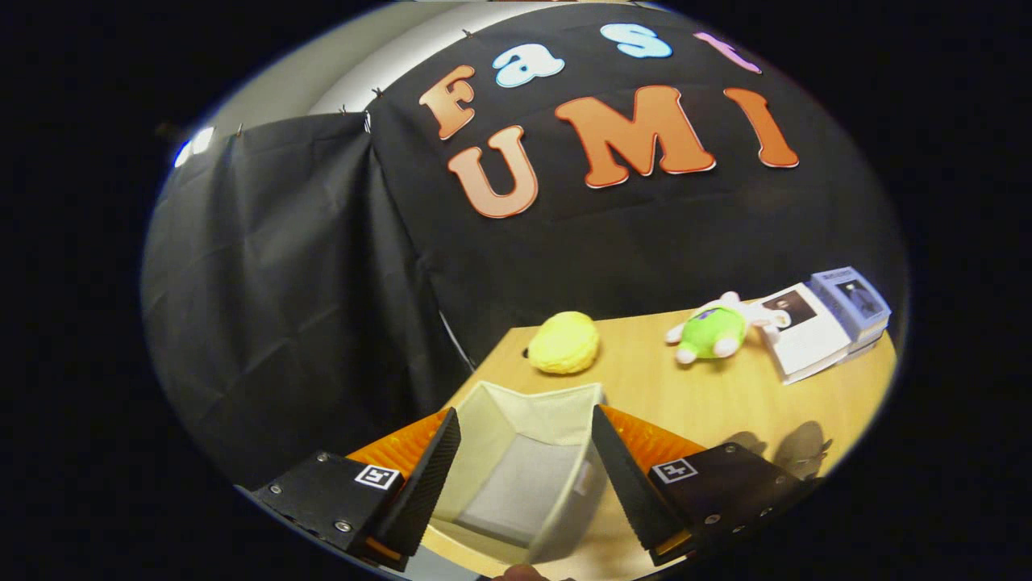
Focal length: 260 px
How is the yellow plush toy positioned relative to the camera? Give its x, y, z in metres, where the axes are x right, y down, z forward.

0.084, 0.095, 0.520

